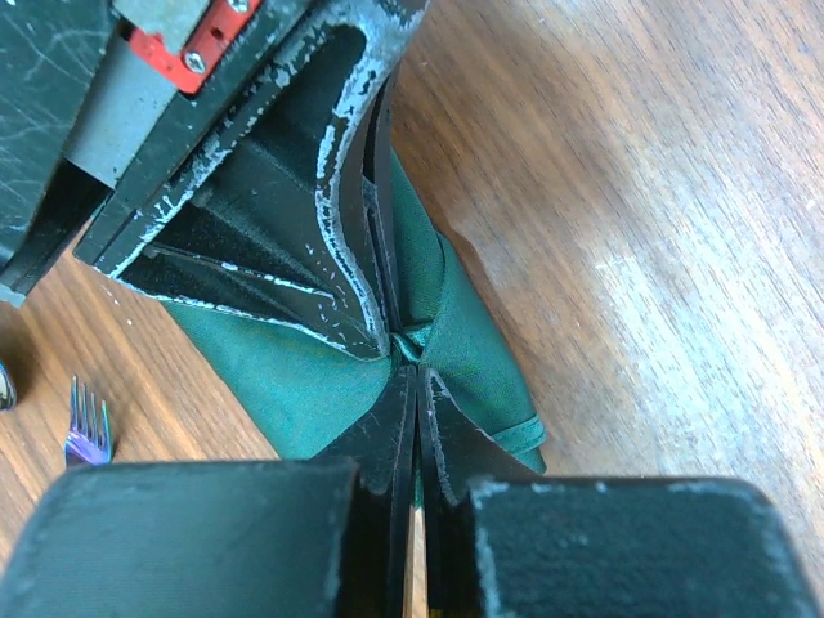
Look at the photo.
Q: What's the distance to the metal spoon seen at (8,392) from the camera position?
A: about 217mm
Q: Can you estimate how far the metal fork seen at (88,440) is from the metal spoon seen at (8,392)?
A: about 41mm
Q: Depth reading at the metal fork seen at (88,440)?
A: about 216mm
